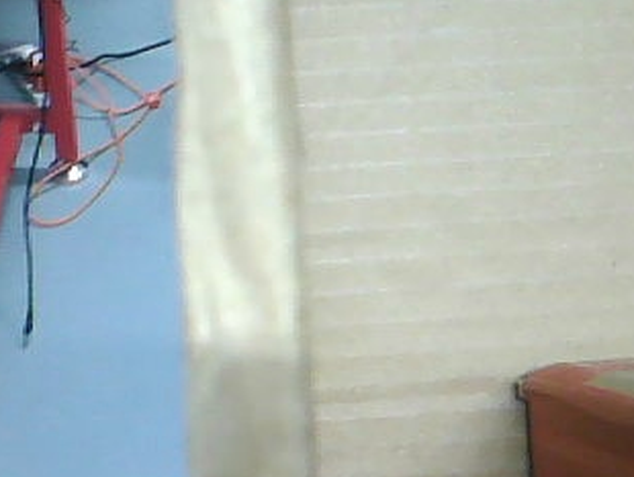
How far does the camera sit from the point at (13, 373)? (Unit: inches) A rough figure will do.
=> 44
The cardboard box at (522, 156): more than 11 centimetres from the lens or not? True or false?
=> true
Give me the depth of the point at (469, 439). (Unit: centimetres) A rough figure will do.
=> 26
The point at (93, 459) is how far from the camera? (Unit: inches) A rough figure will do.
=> 43
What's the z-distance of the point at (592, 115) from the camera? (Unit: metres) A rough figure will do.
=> 0.27
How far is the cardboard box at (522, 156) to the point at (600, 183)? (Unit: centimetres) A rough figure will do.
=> 2
